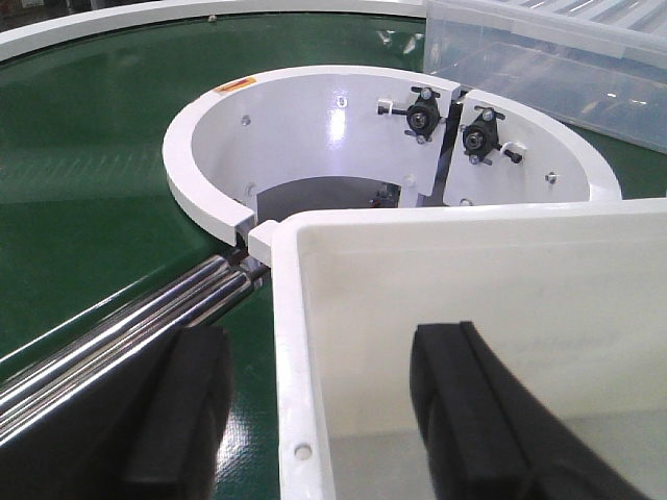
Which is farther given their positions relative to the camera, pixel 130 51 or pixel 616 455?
pixel 130 51

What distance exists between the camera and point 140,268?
0.598 m

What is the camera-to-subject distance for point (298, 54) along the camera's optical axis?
1.188 m

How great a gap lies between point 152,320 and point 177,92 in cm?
59.4

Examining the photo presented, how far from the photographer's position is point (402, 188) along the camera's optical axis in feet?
3.636

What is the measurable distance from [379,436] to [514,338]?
142 millimetres

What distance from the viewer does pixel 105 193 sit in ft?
2.348

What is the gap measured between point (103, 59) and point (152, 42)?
14.2cm

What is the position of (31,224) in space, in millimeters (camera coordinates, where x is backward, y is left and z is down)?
(-655, 362, -6)

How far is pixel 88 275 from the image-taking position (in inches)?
23.05

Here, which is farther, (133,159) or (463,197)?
(463,197)

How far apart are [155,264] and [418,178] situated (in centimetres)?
63.5

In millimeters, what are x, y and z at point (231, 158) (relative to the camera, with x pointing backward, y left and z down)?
(-959, 164, -131)

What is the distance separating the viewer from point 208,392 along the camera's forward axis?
0.331ft

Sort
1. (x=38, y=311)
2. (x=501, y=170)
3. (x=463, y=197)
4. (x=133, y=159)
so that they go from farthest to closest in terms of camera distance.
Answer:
1. (x=463, y=197)
2. (x=501, y=170)
3. (x=133, y=159)
4. (x=38, y=311)

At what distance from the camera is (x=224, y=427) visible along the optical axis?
119 mm

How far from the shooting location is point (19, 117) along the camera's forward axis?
894 mm

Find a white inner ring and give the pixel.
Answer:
(210,136)
